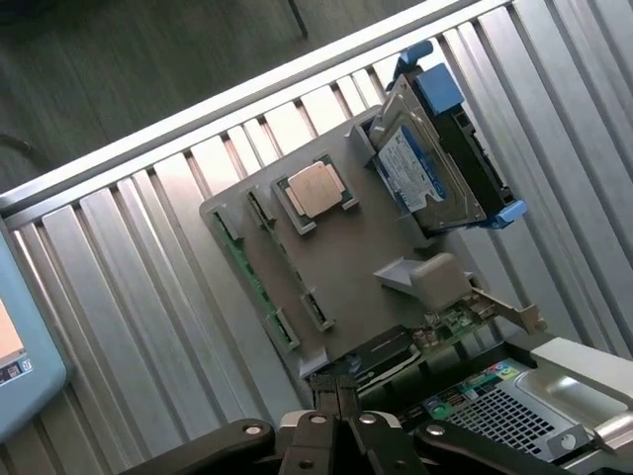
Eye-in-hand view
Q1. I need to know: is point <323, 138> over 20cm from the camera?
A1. yep

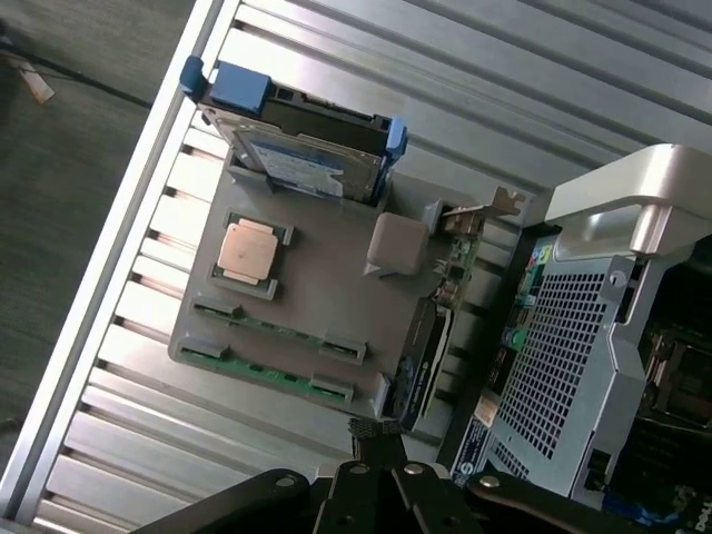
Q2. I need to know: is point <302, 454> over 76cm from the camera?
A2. nope

